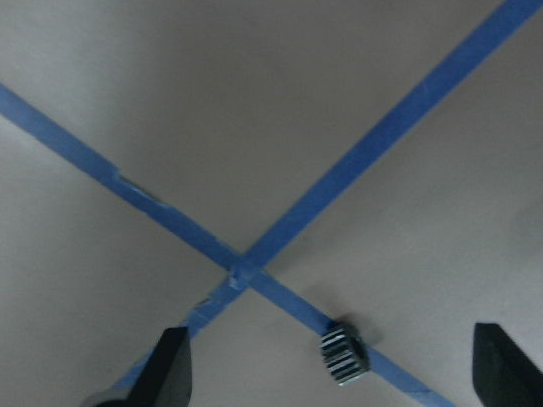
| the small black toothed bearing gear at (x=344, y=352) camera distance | 18.8 cm |
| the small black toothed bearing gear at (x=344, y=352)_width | 1.8 cm |
